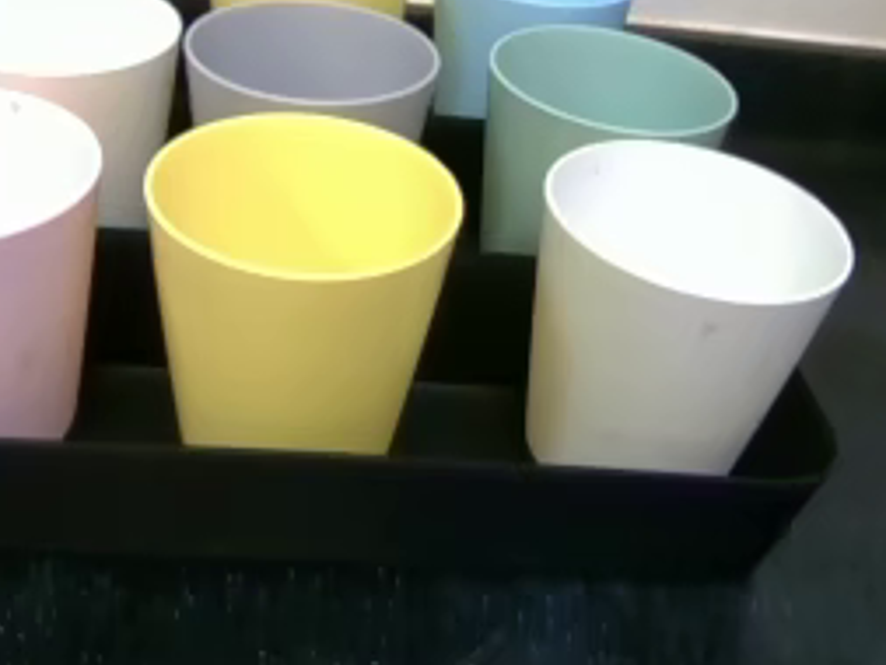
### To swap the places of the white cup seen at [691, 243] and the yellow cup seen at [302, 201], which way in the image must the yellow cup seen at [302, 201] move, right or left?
right

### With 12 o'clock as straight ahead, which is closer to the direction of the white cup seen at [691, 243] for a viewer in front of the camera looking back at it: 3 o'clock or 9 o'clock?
9 o'clock

